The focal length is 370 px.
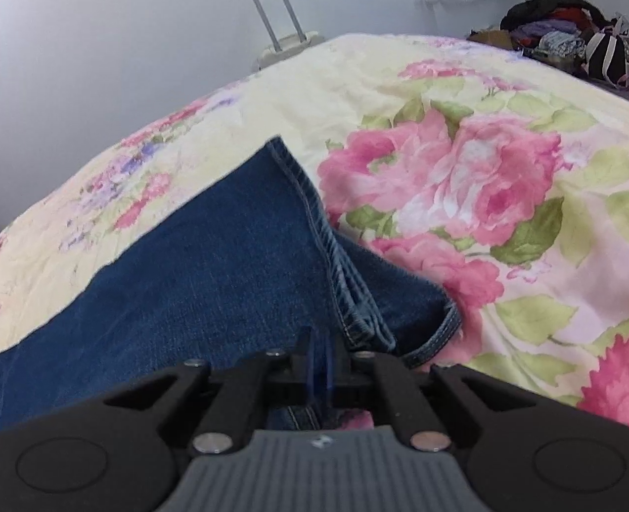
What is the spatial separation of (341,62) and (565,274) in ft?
1.829

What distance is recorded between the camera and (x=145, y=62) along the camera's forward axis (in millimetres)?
1603

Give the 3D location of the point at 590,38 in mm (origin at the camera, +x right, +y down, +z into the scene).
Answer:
(1518, -1194, 1344)

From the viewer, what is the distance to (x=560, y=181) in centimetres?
18.1

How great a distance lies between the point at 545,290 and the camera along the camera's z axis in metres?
0.164

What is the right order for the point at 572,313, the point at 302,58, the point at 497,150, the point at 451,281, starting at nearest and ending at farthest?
the point at 572,313 < the point at 451,281 < the point at 497,150 < the point at 302,58

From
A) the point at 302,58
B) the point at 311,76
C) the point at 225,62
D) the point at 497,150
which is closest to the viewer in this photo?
the point at 497,150

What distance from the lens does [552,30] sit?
1.473m

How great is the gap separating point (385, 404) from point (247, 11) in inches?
79.01

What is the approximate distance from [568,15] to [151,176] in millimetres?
2340

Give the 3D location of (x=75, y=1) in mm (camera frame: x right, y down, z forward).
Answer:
(-1284, -1335, 1297)

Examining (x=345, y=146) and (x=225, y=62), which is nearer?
(x=345, y=146)

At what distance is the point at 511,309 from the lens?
0.167 meters

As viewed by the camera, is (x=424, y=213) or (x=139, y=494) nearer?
(x=139, y=494)

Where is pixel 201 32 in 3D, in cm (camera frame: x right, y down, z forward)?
(-58.8, -114.0, 158.7)

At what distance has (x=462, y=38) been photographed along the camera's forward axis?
6.082ft

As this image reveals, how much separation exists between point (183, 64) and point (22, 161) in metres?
1.179

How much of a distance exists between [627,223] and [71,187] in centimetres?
97.7

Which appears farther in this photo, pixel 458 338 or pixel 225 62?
pixel 225 62

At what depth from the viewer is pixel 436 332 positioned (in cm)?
14.6

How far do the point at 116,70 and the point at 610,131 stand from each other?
2087mm

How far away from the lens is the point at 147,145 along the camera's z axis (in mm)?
690

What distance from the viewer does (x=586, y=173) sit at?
173mm
